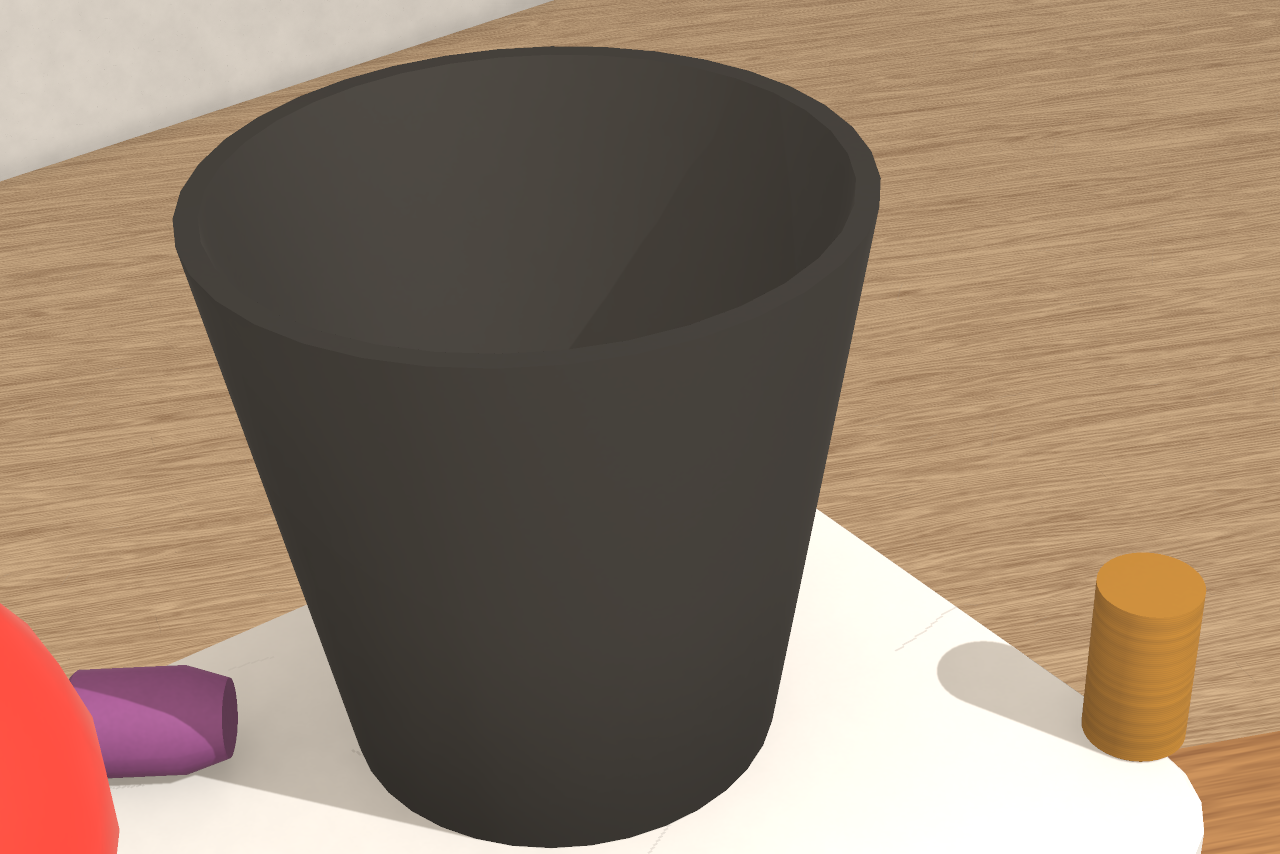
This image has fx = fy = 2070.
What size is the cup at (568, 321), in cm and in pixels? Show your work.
Actual span ≈ 10.6 cm
Opposite edges: (469, 53), (737, 778)
Span in the image = √((737 - 469)² + (778 - 53)²) = 773 px
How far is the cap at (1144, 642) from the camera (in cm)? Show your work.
Actual span ≈ 2.9 cm
Opposite edges: (1132, 760), (1154, 553)
Span in the image = √((1154 - 1132)² + (760 - 553)²) = 208 px
Depth = focal length · actual span / span in the image = 2070 · 2.9 / 208 = 28.9 cm
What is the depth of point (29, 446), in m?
2.59
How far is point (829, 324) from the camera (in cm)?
23.9
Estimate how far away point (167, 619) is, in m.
2.29
